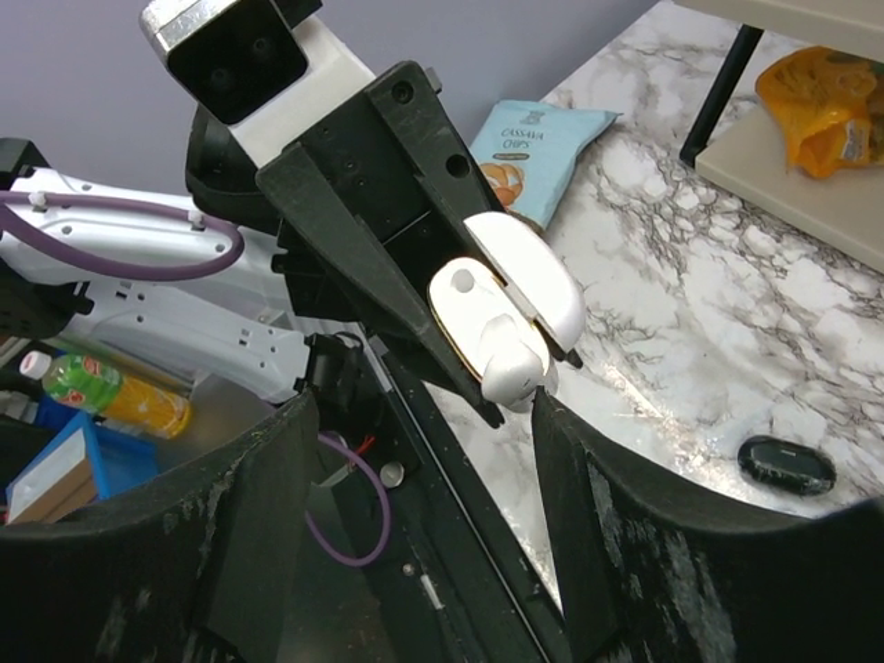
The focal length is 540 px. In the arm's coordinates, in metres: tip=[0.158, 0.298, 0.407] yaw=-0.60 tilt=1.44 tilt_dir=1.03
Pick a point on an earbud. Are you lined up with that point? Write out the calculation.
Earbud: at (514, 370)
Going straight down, the gripper lands at: (646, 581)
Error right in the image: about 0.026 m (measured in the arm's xy plane; from this camera angle, the point appears left of the landing spot)
Error up in the image: about 0.004 m
Image right, in the arm's axes = (cos(yaw), sin(yaw)) = (cos(-0.60), sin(-0.60)) = (0.825, -0.565)
Image up, in the arm's axes = (-sin(yaw), cos(yaw)) = (0.565, 0.825)
Move = error right * image right + error up * image up = 0.026 * (0.825, -0.565) + 0.004 * (0.565, 0.825) = (0.024, -0.011) m
Target = tip + move = (0.158, 0.298) + (0.024, -0.011) = (0.182, 0.287) m
Length of the move = sqrt(0.024^2 + (-0.011)^2) = 0.026 m
Lined up (within 0.02 m)? 0.026 >= 0.02, so no
